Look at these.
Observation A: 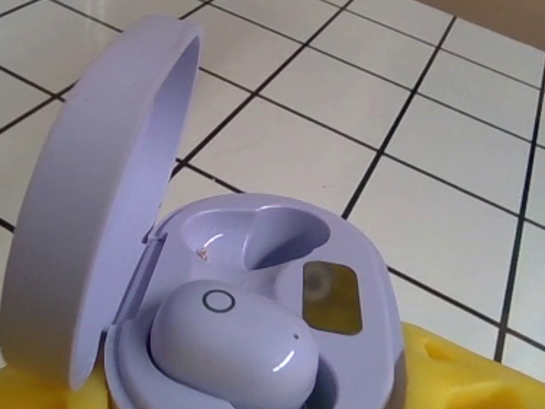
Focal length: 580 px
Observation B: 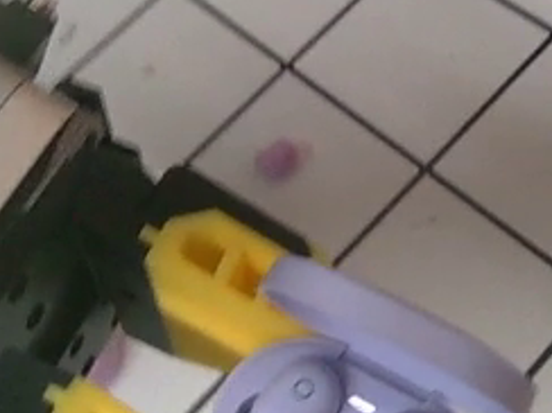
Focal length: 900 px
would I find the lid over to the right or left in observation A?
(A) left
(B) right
(A)
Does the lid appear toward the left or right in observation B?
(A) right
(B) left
(A)
